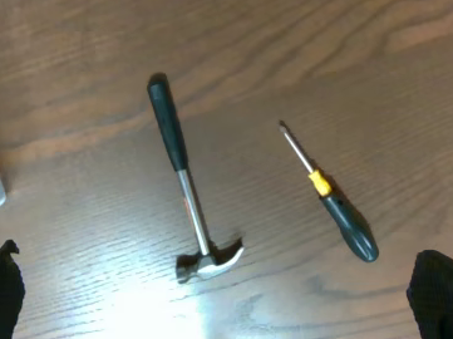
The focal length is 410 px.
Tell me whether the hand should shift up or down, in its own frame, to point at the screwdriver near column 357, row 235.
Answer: down
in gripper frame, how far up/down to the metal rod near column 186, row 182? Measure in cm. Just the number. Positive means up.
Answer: -12
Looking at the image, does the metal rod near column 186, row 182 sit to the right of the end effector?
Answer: No
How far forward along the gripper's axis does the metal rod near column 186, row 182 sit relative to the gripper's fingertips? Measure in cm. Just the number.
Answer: 25
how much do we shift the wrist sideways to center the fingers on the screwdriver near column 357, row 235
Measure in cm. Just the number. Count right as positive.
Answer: +13
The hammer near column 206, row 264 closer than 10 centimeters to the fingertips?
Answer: No
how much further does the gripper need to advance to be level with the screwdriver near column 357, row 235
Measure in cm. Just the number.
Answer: 23
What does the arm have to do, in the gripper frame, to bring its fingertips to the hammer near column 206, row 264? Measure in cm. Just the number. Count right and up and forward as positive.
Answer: (-1, -19, +22)
